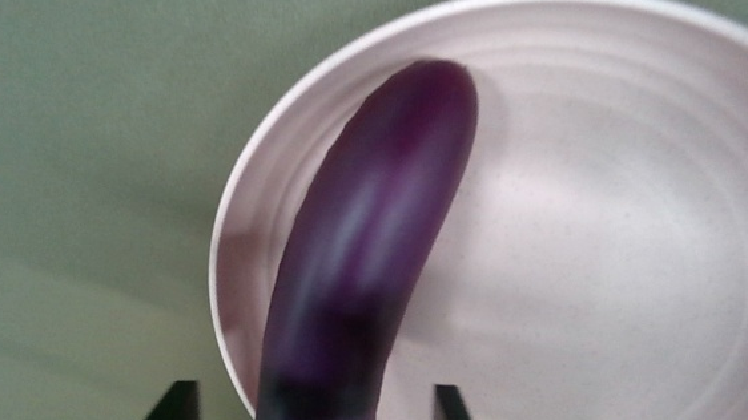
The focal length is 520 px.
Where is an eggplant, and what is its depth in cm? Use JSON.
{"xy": [370, 237], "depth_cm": 12.6}
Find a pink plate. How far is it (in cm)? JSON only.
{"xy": [610, 237], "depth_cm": 16.0}
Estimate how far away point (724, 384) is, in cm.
16.5
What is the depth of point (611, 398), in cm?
18.0
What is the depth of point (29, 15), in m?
0.185
